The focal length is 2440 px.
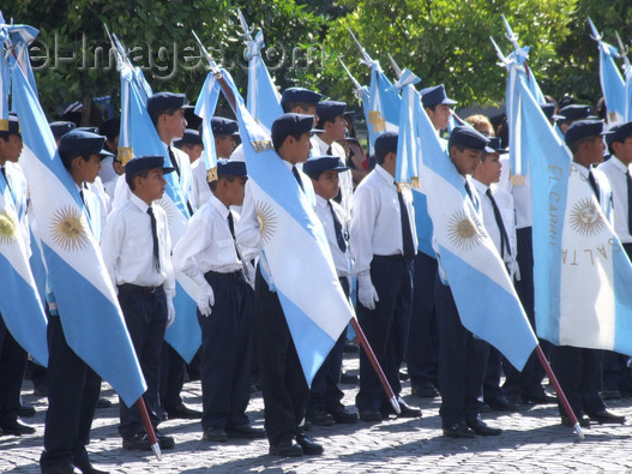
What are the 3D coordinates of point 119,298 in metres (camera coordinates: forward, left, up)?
(16.70, 1.35, -0.42)

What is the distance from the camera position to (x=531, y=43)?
34.7 metres

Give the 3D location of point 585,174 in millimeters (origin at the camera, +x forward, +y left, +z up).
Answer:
(18031, -1994, 461)

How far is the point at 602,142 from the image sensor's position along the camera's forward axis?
18.3m

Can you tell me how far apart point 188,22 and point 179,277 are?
854cm

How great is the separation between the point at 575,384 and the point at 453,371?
1.10m

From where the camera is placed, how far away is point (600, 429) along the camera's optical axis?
1718 cm

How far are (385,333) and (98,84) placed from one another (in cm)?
981

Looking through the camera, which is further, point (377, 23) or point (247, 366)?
point (377, 23)

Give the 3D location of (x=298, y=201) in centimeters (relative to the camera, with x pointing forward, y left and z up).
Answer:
(1576, 12, 23)

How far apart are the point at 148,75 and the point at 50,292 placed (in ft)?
44.0

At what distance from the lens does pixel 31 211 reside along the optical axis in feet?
48.3

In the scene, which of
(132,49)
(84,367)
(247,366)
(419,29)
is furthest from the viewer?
(419,29)

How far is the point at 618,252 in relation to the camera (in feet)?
58.1

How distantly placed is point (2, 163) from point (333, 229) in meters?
2.63

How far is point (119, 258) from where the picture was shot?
16686 mm

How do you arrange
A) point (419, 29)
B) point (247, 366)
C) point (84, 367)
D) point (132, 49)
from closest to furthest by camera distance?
1. point (84, 367)
2. point (247, 366)
3. point (132, 49)
4. point (419, 29)

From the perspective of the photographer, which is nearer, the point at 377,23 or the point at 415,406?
the point at 415,406

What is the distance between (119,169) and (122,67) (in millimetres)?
1438

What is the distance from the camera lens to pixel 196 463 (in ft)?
50.1

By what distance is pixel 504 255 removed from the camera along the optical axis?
19.6 metres

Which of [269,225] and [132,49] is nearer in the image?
[269,225]

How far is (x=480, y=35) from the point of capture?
111 feet
